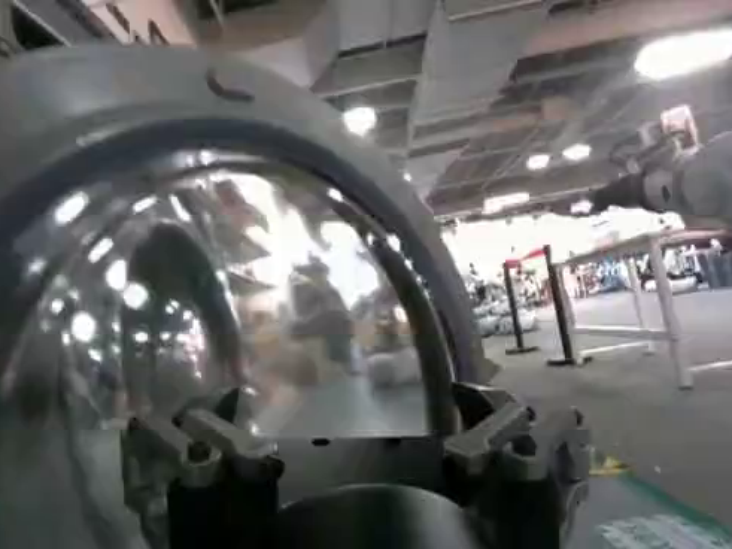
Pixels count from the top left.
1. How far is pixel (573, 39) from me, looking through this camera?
6.22 m.
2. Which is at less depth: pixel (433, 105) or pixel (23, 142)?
Pixel (23, 142).
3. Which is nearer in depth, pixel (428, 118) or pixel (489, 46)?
Pixel (489, 46).
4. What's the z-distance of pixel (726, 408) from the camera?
2.10 m.
